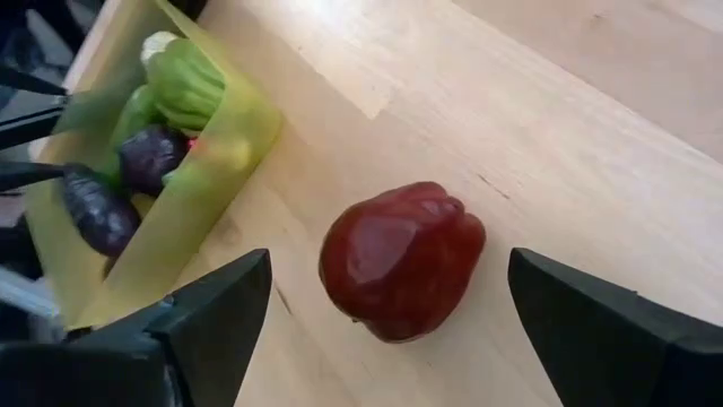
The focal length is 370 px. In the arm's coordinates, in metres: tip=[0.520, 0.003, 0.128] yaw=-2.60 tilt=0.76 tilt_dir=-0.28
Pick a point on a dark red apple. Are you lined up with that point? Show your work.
Dark red apple: at (402, 260)
Spot straight below the gripper: (473, 267)
Offset right in the image: about -0.023 m
Offset up in the image: about 0.002 m
Image right, in the arm's axes = (cos(yaw), sin(yaw)) = (cos(-2.60), sin(-2.60)) = (-0.857, -0.516)
Image up, in the arm's axes = (-sin(yaw), cos(yaw)) = (0.516, -0.857)
Move = offset right * image right + offset up * image up = -0.023 * (-0.857, -0.516) + 0.002 * (0.516, -0.857) = (0.021, 0.010) m
New position = tip + move = (0.520, 0.003) + (0.021, 0.010) = (0.541, 0.013) m
Length of the move = sqrt(0.021^2 + 0.010^2) = 0.023 m
Lined up (within 0.02 m)? 0.023 >= 0.02, so no
